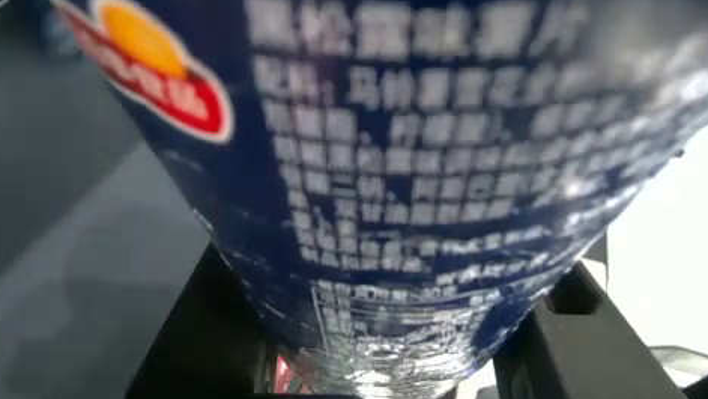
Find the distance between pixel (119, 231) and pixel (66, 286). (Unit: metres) approximately 0.041 m
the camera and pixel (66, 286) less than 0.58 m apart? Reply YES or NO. YES
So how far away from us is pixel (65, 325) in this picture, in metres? approximately 0.241 m
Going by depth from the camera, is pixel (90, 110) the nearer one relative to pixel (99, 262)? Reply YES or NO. NO
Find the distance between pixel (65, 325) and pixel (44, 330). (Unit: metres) approximately 0.009 m
